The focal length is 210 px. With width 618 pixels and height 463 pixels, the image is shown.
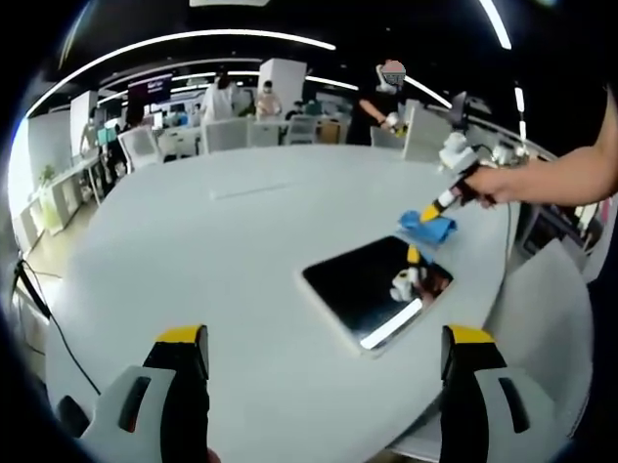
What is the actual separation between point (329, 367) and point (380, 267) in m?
0.19

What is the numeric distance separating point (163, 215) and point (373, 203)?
21.67 inches

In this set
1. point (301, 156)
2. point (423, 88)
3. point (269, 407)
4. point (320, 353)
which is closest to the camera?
point (269, 407)

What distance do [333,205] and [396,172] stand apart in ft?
1.80

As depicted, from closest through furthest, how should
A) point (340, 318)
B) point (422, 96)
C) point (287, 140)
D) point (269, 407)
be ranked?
point (269, 407), point (340, 318), point (287, 140), point (422, 96)

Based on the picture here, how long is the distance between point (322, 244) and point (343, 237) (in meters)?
0.05

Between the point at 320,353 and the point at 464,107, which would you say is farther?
the point at 464,107

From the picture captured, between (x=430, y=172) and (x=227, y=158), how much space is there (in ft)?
3.57

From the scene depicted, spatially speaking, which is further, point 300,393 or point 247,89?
point 247,89

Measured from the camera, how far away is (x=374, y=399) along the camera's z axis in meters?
0.15

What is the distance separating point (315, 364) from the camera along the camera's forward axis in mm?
190

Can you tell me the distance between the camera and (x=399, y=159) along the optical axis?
3.804ft

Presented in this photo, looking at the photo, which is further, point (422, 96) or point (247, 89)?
point (247, 89)

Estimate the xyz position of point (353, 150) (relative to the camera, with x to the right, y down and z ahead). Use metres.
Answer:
(0.275, -0.508, 1.217)

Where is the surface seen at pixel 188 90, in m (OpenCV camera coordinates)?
(-3.242, -3.732, 3.840)

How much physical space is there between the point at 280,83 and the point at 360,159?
4.89 m

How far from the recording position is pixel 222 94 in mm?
1794

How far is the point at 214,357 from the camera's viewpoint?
0.18 m

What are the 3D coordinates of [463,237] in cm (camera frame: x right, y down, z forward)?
(40.9, 1.5, 43.8)

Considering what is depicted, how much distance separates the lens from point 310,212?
472 mm

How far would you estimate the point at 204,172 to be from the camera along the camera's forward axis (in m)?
0.70

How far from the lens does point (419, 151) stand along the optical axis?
3.796 feet

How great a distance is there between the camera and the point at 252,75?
4350mm
